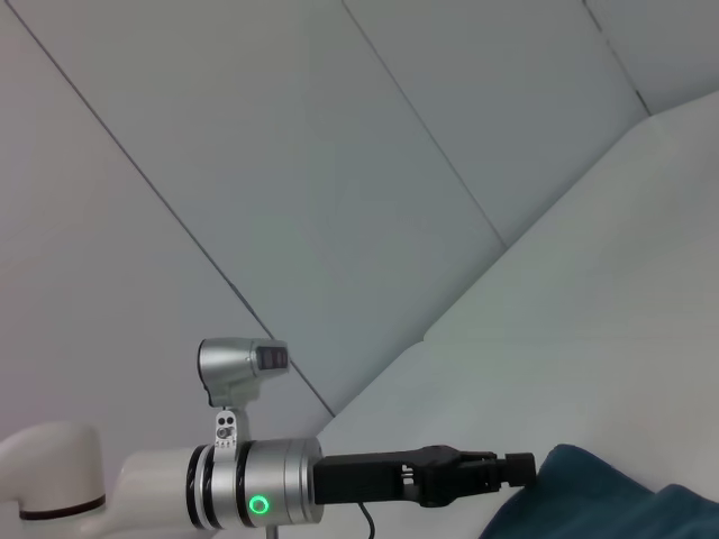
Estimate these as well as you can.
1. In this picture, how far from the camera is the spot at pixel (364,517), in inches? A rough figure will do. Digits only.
25
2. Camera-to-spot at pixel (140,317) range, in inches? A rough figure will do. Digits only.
33
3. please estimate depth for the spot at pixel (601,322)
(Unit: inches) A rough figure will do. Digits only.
27
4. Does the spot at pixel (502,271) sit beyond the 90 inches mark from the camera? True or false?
false
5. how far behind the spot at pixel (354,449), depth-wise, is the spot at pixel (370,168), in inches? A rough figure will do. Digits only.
7
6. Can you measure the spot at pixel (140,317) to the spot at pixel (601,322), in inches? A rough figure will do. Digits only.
21
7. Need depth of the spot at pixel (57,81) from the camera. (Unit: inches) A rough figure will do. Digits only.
32
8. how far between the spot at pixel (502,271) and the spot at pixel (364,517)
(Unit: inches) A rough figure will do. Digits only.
18
